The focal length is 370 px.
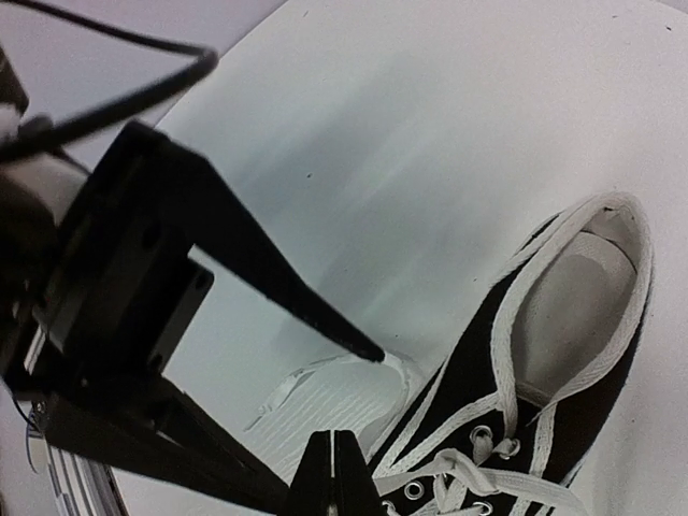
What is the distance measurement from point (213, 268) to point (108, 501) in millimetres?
258

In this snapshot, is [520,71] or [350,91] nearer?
[520,71]

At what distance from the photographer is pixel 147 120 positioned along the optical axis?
1.601 feet

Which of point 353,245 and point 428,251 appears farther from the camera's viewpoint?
point 353,245

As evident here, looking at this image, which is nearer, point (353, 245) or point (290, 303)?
point (290, 303)

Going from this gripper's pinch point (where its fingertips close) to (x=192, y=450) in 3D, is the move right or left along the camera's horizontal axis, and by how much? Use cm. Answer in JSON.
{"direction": "left", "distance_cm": 4.3}

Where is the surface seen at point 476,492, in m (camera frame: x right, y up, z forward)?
(0.048, -0.080, 0.103)

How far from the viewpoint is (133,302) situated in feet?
0.35

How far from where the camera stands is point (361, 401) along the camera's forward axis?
0.671 ft

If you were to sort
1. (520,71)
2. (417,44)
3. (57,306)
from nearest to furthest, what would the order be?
(57,306) < (520,71) < (417,44)

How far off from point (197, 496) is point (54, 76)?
521mm

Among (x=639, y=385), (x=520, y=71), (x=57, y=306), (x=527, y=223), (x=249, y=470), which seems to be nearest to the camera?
(x=57, y=306)

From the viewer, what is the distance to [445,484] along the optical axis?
124mm

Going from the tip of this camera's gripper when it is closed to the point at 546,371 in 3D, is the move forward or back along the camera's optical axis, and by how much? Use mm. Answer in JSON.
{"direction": "forward", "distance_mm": 47}

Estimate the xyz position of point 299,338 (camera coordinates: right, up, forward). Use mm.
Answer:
(-24, -52, 240)

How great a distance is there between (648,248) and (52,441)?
7.81 inches

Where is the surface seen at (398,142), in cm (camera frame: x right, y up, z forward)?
(4.7, 8.8, 26.8)

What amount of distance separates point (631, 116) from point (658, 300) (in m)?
0.13

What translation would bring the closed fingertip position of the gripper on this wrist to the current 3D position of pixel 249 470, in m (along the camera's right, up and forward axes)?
(-0.028, -0.017, 0.012)

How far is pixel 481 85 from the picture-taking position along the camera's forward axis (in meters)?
0.26

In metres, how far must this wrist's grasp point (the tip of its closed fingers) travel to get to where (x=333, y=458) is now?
0.009

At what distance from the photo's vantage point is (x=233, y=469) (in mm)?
101

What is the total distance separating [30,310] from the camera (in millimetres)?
84

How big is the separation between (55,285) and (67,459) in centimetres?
37.2

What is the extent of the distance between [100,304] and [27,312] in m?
0.03

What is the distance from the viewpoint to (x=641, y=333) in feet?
0.33

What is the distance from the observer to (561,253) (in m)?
0.15
